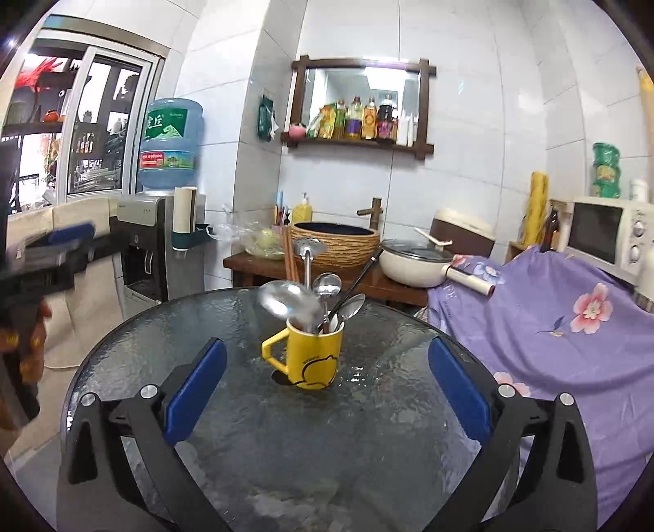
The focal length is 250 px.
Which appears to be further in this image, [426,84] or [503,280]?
[426,84]

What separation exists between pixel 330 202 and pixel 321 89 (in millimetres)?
648

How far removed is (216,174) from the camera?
95.2 centimetres

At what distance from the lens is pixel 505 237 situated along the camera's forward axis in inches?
42.08

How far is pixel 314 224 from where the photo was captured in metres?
1.17

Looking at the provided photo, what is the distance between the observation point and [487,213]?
1070 mm

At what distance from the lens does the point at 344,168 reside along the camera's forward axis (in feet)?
3.97

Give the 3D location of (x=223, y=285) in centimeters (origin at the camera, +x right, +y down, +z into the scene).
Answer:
(-46.7, 9.6, 107.1)

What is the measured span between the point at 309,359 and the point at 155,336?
12.96 inches

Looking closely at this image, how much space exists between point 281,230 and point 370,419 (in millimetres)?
1008

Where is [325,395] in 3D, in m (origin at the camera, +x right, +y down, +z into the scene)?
(-0.002, 0.201, 0.347)

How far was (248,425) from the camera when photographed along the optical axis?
27.1 centimetres

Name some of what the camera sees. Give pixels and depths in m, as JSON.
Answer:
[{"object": "mug", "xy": [313, 354], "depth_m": 0.335}]

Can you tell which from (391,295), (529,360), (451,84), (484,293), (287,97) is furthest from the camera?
(287,97)

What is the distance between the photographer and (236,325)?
512mm

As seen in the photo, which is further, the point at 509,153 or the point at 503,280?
the point at 509,153

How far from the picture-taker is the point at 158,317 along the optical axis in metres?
0.47

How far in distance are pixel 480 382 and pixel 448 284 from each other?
813 millimetres
